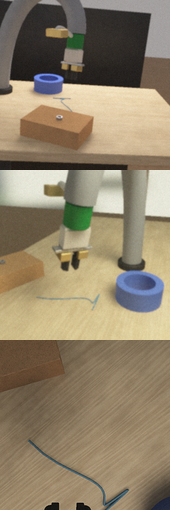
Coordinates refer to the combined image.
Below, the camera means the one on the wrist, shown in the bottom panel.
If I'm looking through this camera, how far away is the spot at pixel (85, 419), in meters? 0.242 m
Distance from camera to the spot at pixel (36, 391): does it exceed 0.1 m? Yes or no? Yes
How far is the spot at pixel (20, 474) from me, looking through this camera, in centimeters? 23.7 cm
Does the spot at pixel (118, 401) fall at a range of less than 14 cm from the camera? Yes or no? No
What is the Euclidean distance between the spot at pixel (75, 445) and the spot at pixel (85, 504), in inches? 3.4 in
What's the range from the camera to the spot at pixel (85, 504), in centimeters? 23.6 cm
